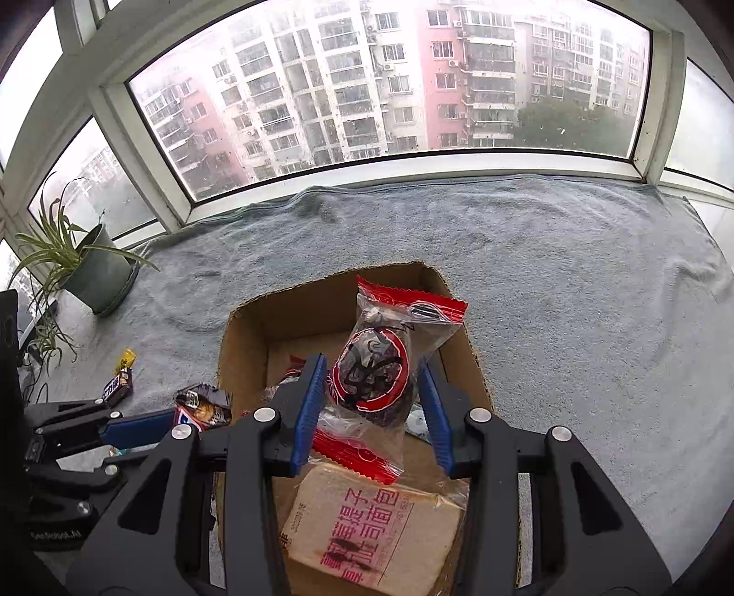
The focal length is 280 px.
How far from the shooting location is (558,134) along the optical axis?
32.6cm

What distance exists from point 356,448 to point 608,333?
0.843ft

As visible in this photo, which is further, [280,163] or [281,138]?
[280,163]

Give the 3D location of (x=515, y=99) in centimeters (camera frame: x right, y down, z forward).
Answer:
(21.2, -27.4, 29.7)

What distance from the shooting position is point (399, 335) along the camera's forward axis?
4.23 inches

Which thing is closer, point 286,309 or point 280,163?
point 286,309

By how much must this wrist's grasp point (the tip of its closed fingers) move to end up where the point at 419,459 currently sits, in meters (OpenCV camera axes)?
(0.037, 0.087, 0.049)

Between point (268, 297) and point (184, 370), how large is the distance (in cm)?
16.0

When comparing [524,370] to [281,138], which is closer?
[524,370]

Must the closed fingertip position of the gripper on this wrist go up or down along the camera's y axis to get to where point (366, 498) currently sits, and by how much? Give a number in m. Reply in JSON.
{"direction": "down", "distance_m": 0.083}

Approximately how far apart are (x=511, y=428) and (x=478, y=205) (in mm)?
312

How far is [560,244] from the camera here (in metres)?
0.270

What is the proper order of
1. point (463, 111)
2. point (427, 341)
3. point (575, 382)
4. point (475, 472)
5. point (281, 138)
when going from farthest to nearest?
point (281, 138)
point (463, 111)
point (575, 382)
point (427, 341)
point (475, 472)

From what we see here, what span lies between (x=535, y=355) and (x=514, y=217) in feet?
0.590

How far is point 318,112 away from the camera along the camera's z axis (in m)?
0.336

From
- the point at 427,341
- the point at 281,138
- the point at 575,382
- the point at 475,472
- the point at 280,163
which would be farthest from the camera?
the point at 280,163

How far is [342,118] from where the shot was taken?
345 mm

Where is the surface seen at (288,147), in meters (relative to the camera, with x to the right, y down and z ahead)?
(-0.121, -0.215, 0.379)

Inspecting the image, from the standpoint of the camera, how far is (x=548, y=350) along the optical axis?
20.7 cm

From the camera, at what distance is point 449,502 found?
0.119 meters

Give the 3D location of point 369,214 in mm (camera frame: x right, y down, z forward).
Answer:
(1, -96, 353)

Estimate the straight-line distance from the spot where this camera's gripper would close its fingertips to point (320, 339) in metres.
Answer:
0.131

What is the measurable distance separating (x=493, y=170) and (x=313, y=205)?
0.867ft

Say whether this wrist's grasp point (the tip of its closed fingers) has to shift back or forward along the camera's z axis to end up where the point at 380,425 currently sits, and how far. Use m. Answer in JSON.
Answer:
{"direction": "back", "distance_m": 0.023}

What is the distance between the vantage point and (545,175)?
346 mm

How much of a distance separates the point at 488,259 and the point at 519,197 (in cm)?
12.9

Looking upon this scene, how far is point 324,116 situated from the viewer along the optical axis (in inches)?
13.46
